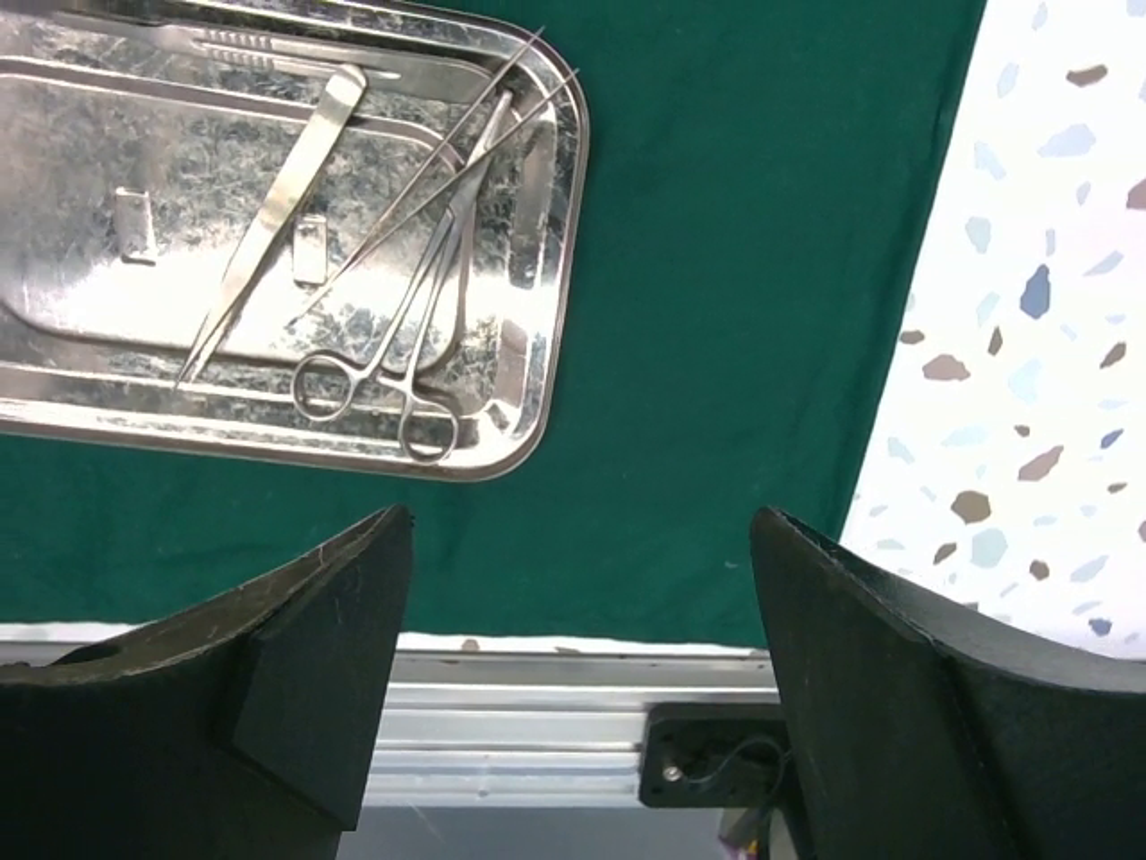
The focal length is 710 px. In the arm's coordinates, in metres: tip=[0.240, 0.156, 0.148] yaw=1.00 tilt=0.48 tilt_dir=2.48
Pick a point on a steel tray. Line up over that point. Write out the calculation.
Steel tray: pixel (149, 133)
Where the gripper would land: (568, 351)
Gap right in the picture ≈ -0.139 m
Gap up in the picture ≈ 0.080 m
Picture right, in the arm's axes = (cos(yaw), sin(yaw)) = (cos(1.00), sin(1.00)) = (0.540, 0.841)
Picture up, in the arm's axes = (-sin(yaw), cos(yaw)) = (-0.841, 0.540)
Move = gap right × picture right + gap up × picture up = -0.139 × (0.540, 0.841) + 0.080 × (-0.841, 0.540) = (-0.142, -0.074) m
Target = tip + move = (0.240, 0.156) + (-0.142, -0.074) = (0.098, 0.082) m
Distance to move = √((-0.142)² + (-0.074)²) = 0.160 m
Already lined up (within 0.02 m)? 0.160 ≥ 0.02, so no
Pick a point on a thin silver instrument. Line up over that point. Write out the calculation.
Thin silver instrument: pixel (344, 90)
Where the gripper would land: (568, 351)
Gap right in the picture ≈ -0.073 m
Gap up in the picture ≈ 0.092 m
Picture right, in the arm's axes = (cos(yaw), sin(yaw)) = (cos(1.00), sin(1.00)) = (0.540, 0.841)
Picture up, in the arm's axes = (-sin(yaw), cos(yaw)) = (-0.841, 0.540)
Move = gap right × picture right + gap up × picture up = -0.073 × (0.540, 0.841) + 0.092 × (-0.841, 0.540) = (-0.117, -0.012) m
Target = tip + move = (0.240, 0.156) + (-0.117, -0.012) = (0.123, 0.144) m
Distance to move = √((-0.117)² + (-0.012)²) = 0.118 m
Already lined up (within 0.02 m)? 0.118 ≥ 0.02, so no
